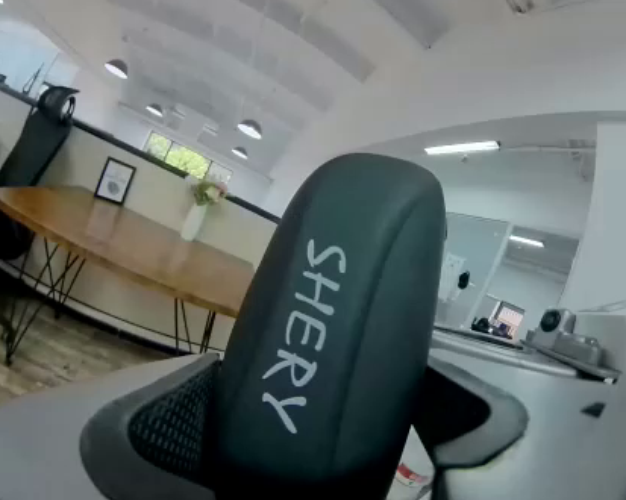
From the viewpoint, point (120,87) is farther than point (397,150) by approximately 1.50 m.
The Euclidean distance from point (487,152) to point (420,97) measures 1.47 m.
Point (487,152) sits 2.46 m from the camera.
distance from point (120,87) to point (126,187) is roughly 5.85 m
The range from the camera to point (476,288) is 2.59 m.
